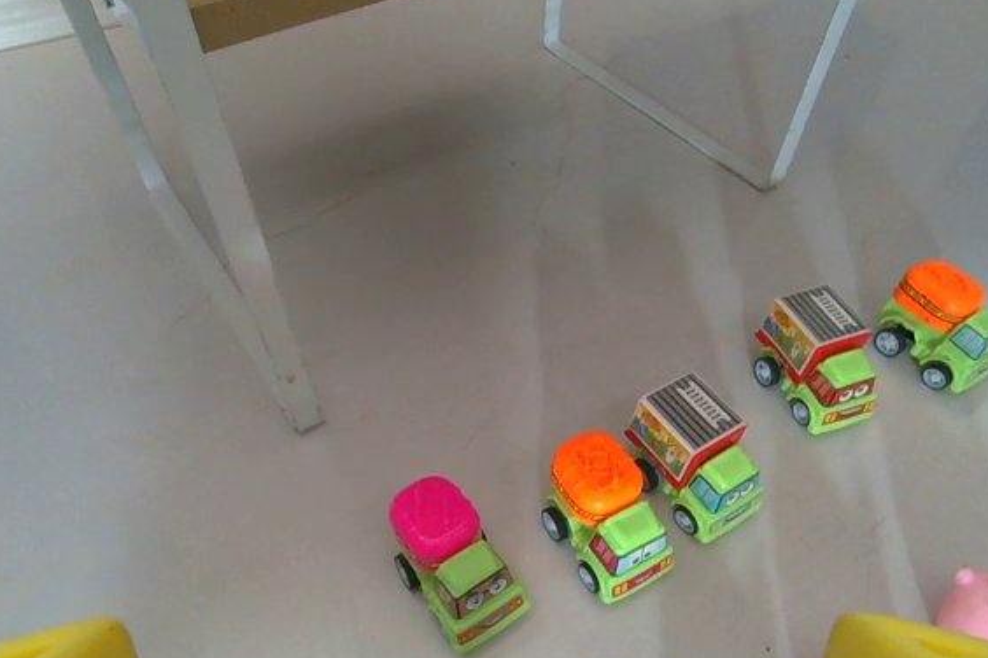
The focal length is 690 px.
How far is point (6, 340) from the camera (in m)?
0.315
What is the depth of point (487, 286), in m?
0.334
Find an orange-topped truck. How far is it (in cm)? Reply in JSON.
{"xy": [934, 317], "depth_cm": 28.0}
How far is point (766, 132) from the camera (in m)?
0.414
